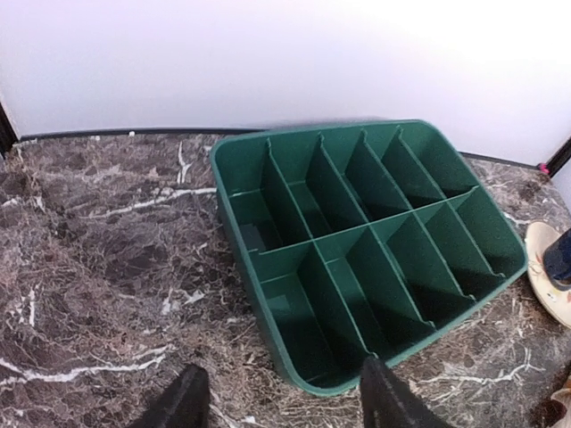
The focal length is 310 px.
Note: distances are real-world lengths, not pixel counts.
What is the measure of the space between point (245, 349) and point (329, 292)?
0.093m

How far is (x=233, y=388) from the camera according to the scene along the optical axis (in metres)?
0.235

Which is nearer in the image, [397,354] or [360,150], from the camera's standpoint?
[397,354]

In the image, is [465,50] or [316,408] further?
[465,50]

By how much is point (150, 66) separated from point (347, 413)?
1.435ft

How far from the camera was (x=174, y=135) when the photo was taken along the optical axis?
1.291ft

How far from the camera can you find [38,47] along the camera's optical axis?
26.2 cm

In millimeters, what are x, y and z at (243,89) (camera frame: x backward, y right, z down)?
(-378, -46, -165)

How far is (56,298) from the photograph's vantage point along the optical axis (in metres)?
0.245

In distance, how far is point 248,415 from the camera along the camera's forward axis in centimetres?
22.3

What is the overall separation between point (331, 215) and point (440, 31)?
29.1 cm

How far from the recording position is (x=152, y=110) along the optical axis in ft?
1.251

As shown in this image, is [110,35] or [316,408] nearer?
[316,408]

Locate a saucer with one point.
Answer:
(546,279)

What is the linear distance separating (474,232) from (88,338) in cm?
44.4

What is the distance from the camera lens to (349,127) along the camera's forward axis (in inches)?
12.83

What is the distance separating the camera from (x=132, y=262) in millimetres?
284

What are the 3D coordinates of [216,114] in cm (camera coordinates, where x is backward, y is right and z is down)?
(-40.5, -8.6, -14.0)
